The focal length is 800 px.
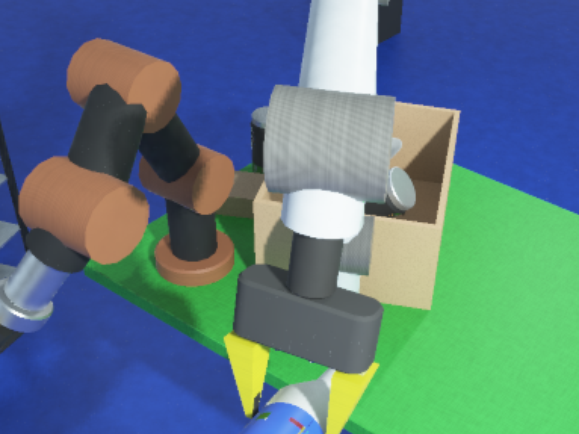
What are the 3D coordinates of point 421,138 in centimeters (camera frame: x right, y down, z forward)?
(26.2, -15.8, 158.4)

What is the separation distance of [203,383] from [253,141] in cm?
86.4

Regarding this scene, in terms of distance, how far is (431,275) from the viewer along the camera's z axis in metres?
1.28

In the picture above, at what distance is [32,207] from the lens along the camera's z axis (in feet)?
3.27

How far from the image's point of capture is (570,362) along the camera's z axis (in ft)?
4.00

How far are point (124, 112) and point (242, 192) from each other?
1.573 feet

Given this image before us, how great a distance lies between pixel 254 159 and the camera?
1.63 meters

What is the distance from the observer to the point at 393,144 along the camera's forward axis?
4.957ft

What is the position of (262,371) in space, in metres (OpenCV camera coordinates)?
(-0.025, 0.147, 0.771)

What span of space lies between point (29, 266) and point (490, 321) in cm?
70.9

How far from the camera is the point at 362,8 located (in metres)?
0.76

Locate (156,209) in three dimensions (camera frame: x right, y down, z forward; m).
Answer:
(-0.451, -0.024, 2.869)

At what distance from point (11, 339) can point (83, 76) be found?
1.178 feet

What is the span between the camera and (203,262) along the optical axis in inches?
54.18

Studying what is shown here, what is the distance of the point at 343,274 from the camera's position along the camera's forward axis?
117.0cm

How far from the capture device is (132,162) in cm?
106.3
